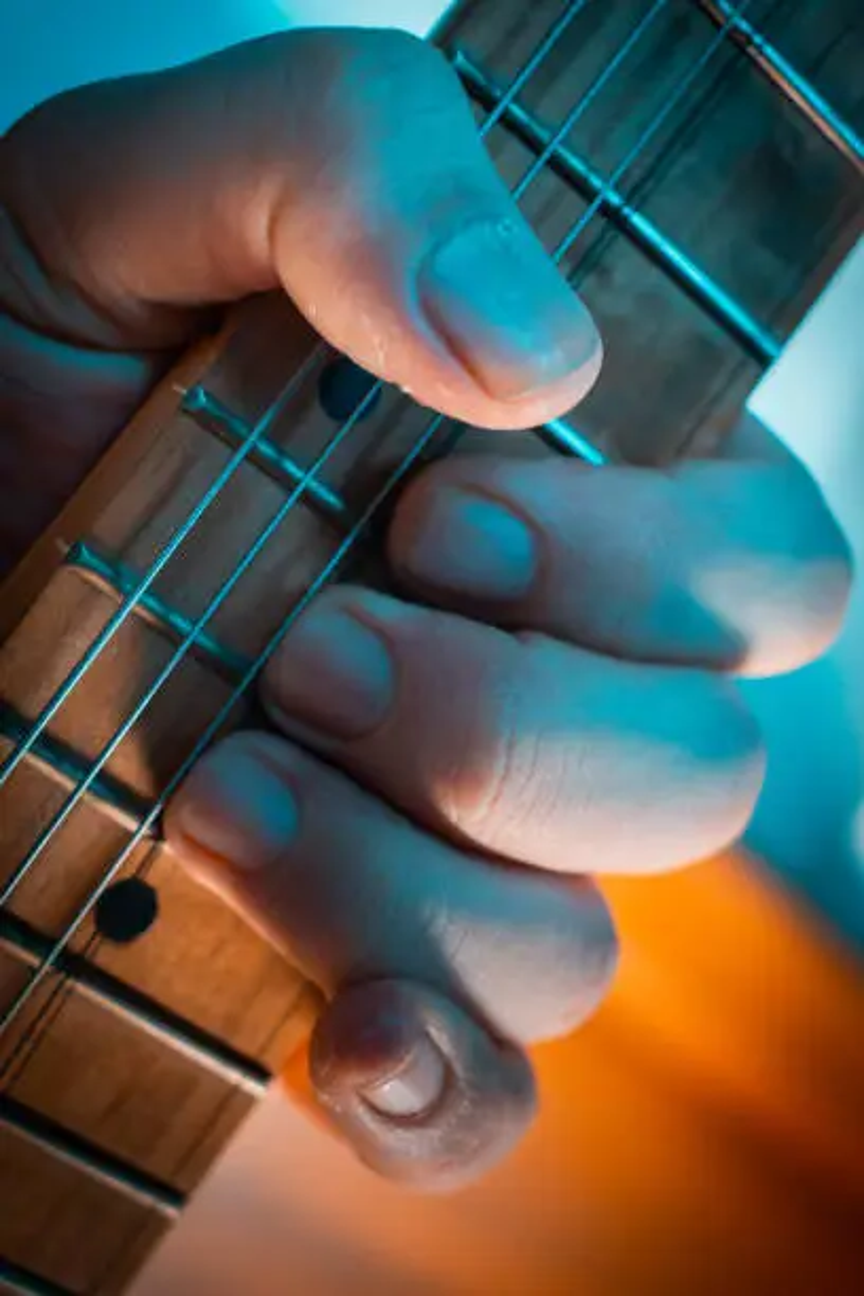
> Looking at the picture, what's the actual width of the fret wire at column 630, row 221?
approximately 0.003m
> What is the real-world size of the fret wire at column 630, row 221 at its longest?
approximately 0.046m
